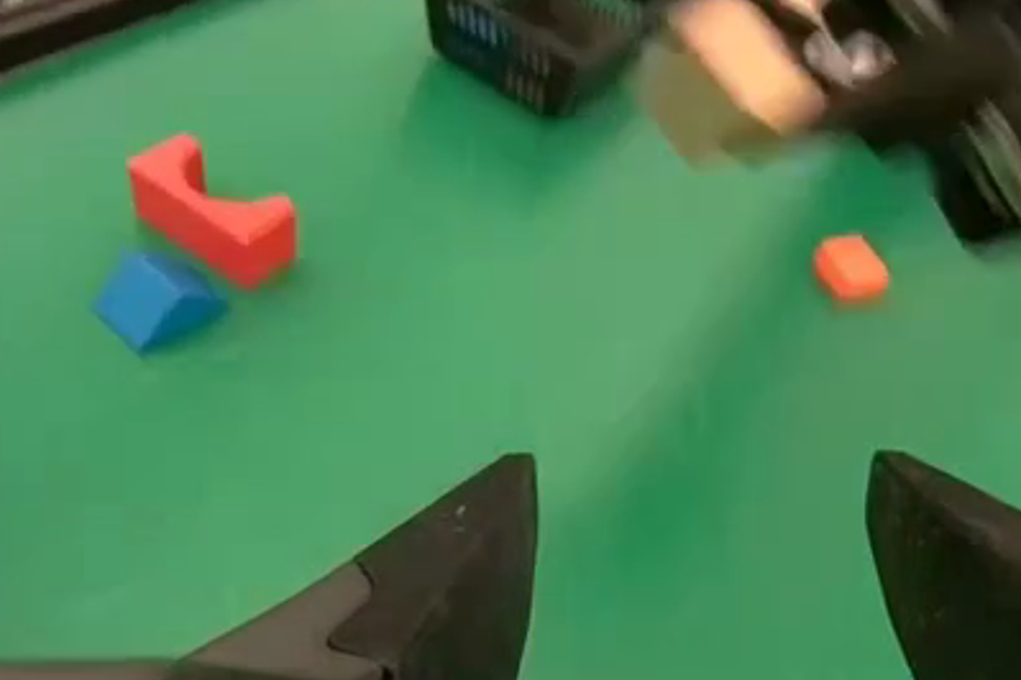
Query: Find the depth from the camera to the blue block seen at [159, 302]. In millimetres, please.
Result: 309 mm.
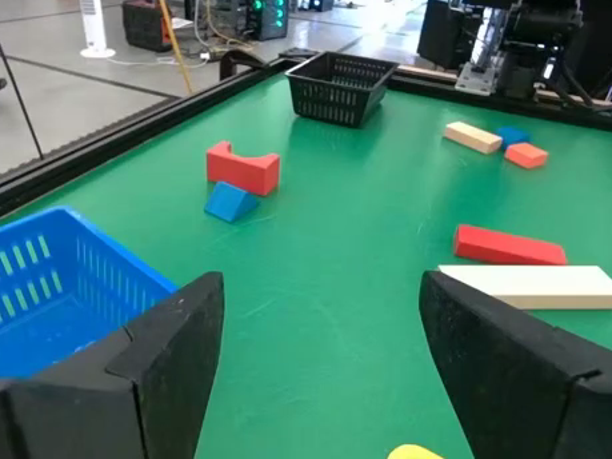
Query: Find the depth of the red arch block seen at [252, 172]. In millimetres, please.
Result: 376 mm.
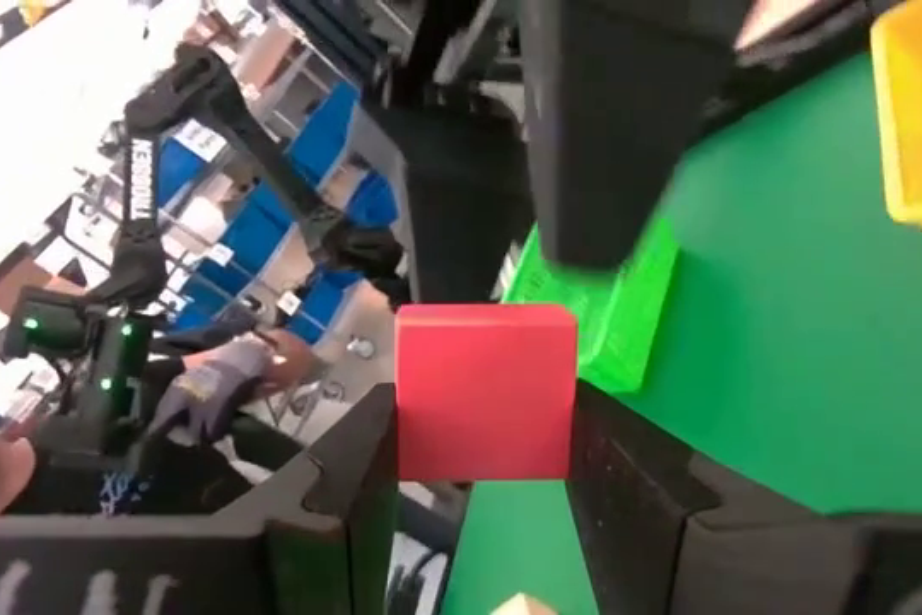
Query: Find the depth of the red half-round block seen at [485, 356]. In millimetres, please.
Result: 96 mm.
